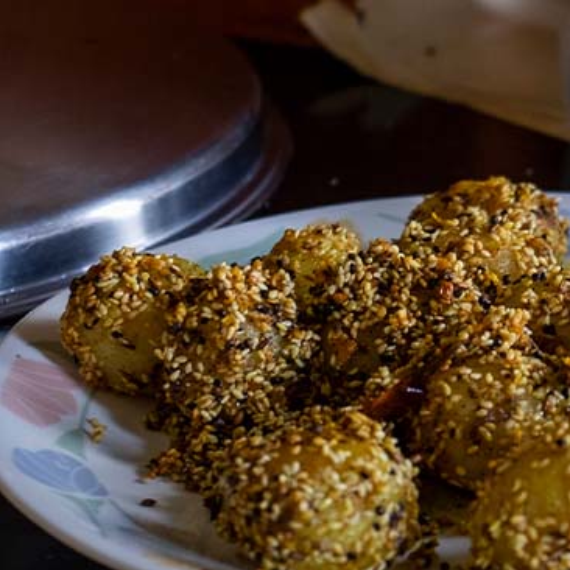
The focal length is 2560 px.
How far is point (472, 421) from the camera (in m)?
0.589
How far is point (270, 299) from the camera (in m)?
0.635
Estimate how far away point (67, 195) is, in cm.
77.1
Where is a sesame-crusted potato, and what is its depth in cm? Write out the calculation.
Position in the image: (226, 365)
Edge pixels: (178, 477), (267, 271)
Apparent size = sqrt((267 - 178)^2 + (477 - 271)^2) = 224 px
Actual size ≈ 5.5 cm
Distance = focal length * actual size / apparent size = 2560 * 5.5 / 224 = 62.9 cm
